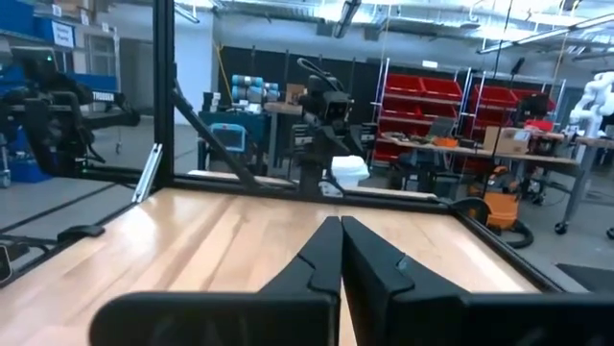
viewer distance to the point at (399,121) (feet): 12.1
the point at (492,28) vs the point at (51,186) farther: point at (492,28)
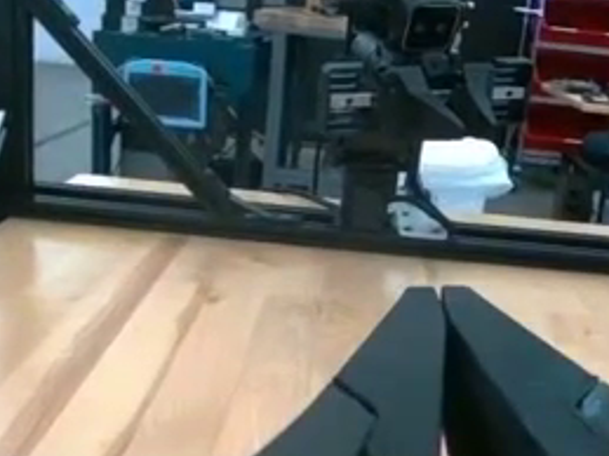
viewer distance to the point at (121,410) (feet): 1.4
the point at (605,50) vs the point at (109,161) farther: point at (605,50)
